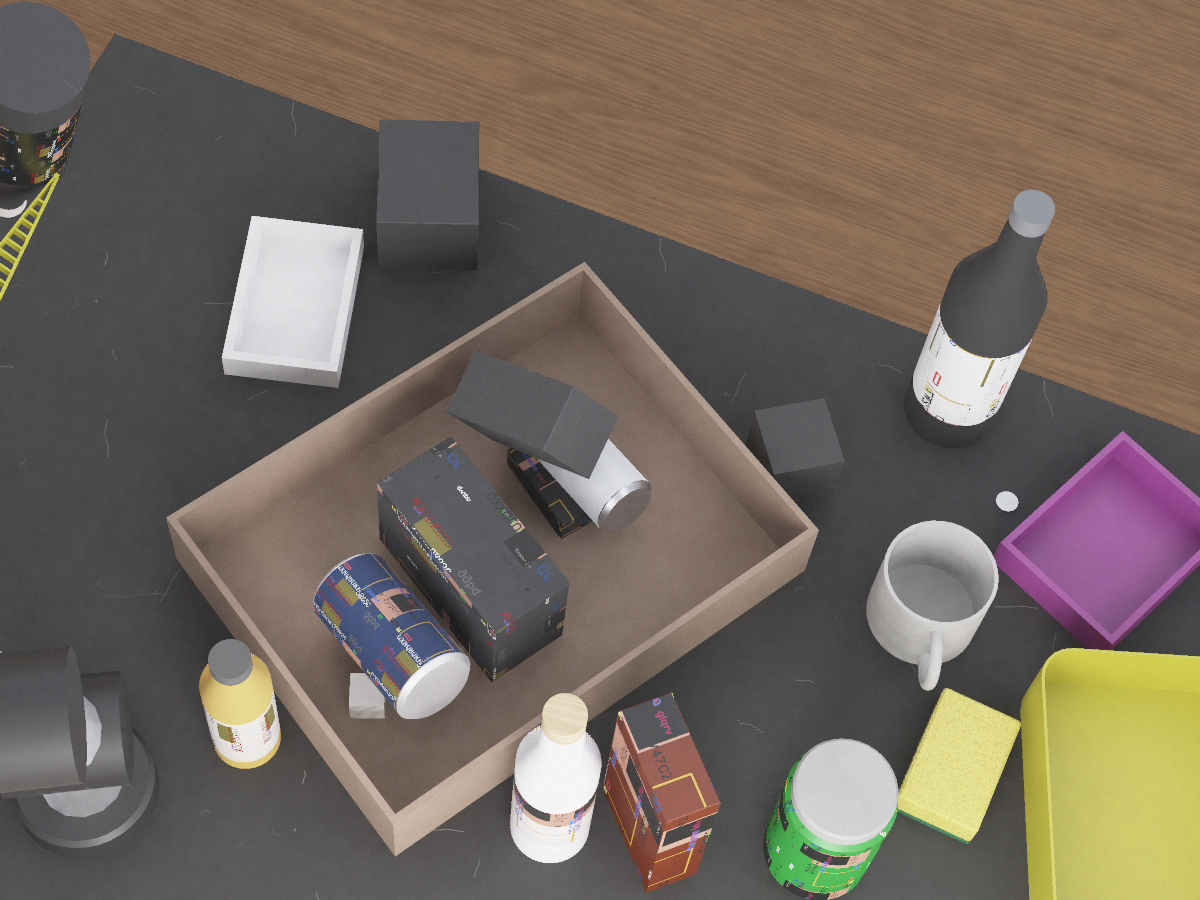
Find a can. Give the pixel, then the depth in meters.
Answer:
(391, 636), 1.611 meters

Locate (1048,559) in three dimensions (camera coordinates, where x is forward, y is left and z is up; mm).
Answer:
(1775, -364, -89)

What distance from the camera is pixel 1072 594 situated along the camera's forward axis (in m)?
1.762

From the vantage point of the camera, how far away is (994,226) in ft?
9.800

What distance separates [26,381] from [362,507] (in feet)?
0.984

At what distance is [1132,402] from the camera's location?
2871 millimetres

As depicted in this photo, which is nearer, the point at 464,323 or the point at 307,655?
the point at 307,655

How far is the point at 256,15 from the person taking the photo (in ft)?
10.083

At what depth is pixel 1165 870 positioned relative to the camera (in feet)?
5.443

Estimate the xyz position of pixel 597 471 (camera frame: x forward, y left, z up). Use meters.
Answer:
(1.711, 0.002, -0.017)

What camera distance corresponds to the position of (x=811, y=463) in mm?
1739

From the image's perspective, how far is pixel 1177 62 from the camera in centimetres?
314.0

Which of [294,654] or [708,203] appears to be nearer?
[294,654]

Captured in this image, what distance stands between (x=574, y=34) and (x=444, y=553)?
5.266 ft

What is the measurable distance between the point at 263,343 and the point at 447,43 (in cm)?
134.1

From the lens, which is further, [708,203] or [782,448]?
[708,203]

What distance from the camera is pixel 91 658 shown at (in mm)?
1686

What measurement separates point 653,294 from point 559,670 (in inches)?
14.05

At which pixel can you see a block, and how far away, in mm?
(532,413), 1656 mm
